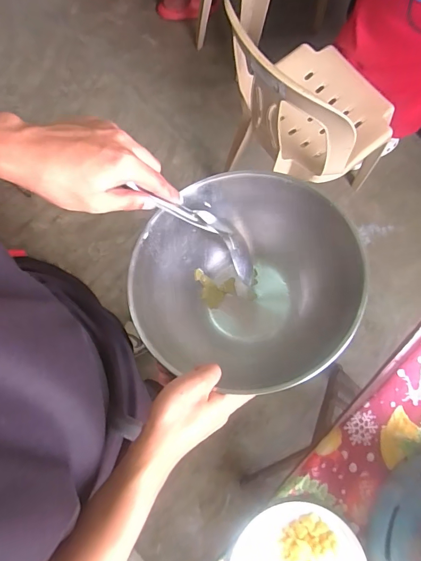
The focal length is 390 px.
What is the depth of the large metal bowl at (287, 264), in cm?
44.9
